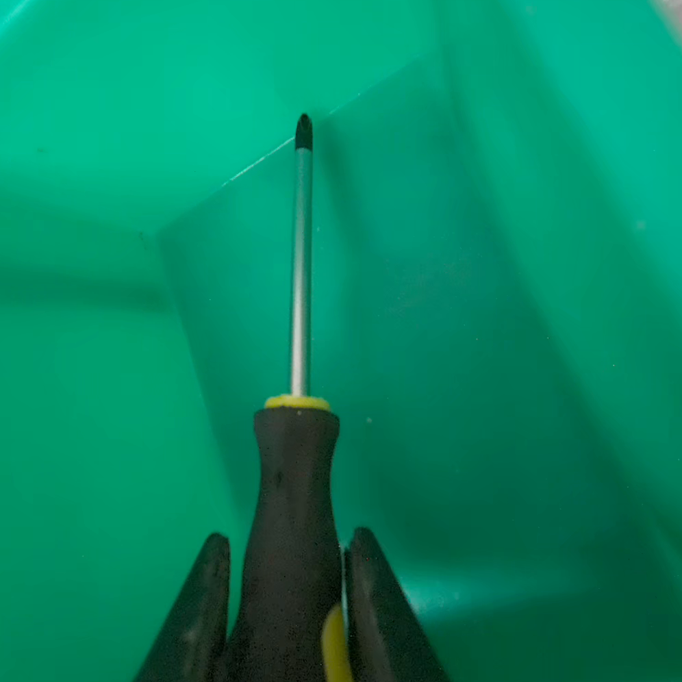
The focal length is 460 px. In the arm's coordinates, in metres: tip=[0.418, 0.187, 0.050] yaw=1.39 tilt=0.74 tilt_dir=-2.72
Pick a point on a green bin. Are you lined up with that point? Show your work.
Green bin: at (594, 463)
Going straight down, the gripper lands at: (285, 556)
Offset right in the image ≈ 0.059 m
Offset up in the image ≈ 0.015 m
Image right, in the arm's axes = (cos(yaw), sin(yaw)) = (cos(1.39), sin(1.39)) = (0.180, 0.984)
Image up, in the arm's axes = (-sin(yaw), cos(yaw)) = (-0.984, 0.180)
Move = offset right * image right + offset up * image up = 0.059 * (0.180, 0.984) + 0.015 * (-0.984, 0.180) = (-0.004, 0.061) m
Target = tip + move = (0.418, 0.187) + (-0.004, 0.061) = (0.414, 0.248) m
Length of the move = sqrt((-0.004)^2 + 0.061^2) = 0.061 m
Lined up (within 0.02 m)? 0.061 >= 0.02, so no
